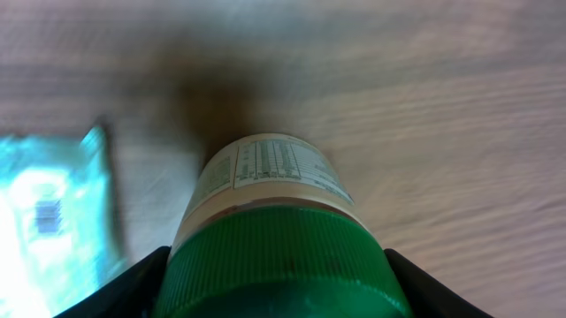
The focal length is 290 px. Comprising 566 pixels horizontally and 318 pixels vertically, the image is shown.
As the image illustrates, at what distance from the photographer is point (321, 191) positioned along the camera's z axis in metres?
0.083

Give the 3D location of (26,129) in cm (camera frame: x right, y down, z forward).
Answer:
(-10.1, -1.1, 11.3)

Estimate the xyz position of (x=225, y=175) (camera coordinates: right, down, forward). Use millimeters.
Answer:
(-17, 6, 91)

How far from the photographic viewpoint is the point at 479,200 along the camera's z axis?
0.174 m

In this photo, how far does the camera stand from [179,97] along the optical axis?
0.395 ft

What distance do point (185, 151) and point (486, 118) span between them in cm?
15.8

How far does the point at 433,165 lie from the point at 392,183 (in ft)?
0.084

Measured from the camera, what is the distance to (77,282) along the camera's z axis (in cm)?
13.8

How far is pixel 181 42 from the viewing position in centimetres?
11.3

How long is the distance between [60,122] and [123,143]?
2.4 centimetres

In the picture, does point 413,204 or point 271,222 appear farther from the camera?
point 413,204

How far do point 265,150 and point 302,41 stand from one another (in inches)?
2.05

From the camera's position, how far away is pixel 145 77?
4.53 inches

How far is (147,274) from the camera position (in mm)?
74

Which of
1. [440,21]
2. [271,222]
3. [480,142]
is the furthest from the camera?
[480,142]

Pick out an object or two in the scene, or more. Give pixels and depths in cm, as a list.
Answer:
- green-capped bottle (274,172): 8.6 cm

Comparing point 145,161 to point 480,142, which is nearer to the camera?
point 145,161

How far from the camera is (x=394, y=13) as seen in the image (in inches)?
4.94
